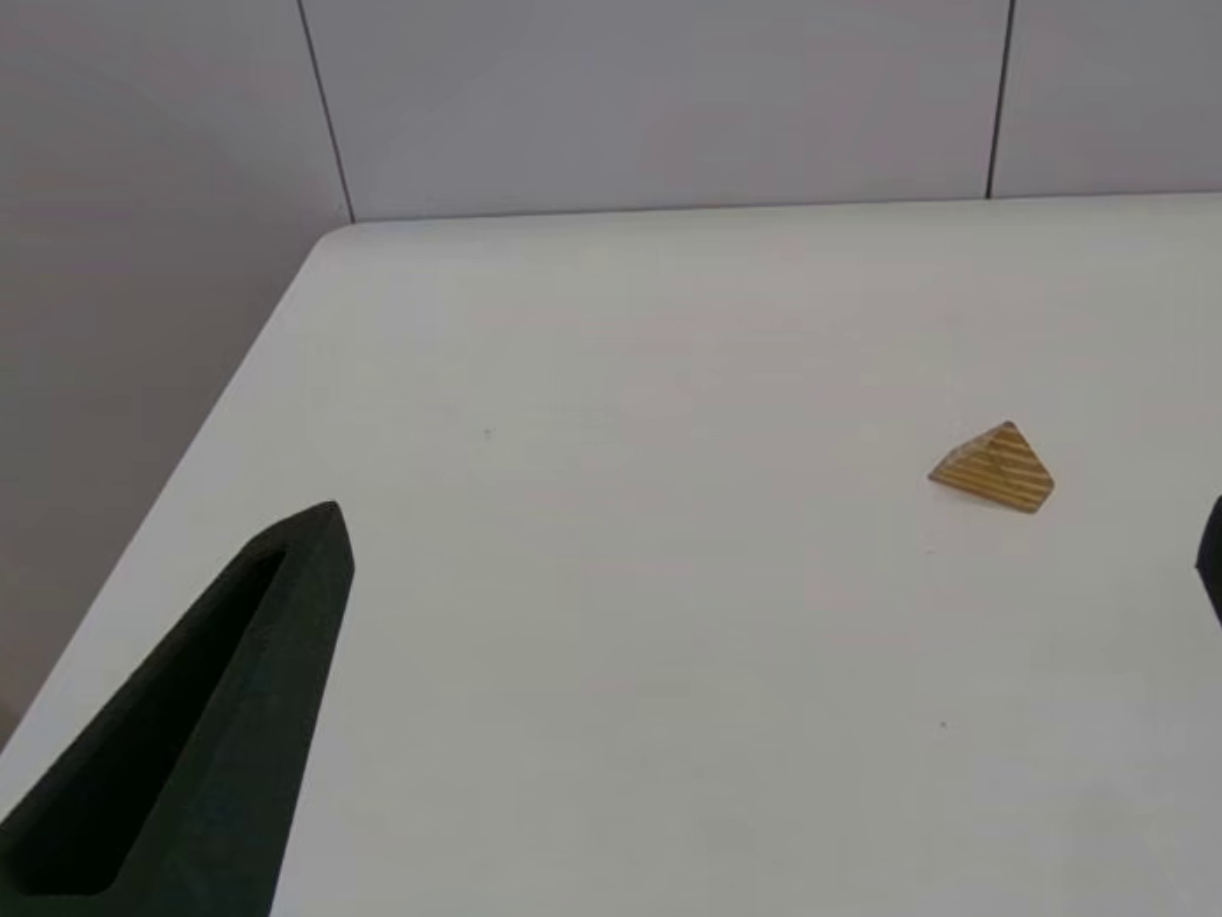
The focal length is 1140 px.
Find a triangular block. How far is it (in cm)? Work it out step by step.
Position in the image: (993, 465)
Edges: (959, 446), (1051, 478)
Size in the image = √((1051 − 959)² + (478 − 446)²) = 97 px
Actual size ≈ 4.0 cm
Depth = focal length × actual size ÷ size in the image = 1140 × 4.0 ÷ 97 = 47.0 cm
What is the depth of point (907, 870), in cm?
33.8
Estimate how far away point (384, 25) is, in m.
0.644
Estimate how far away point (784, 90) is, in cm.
66.7
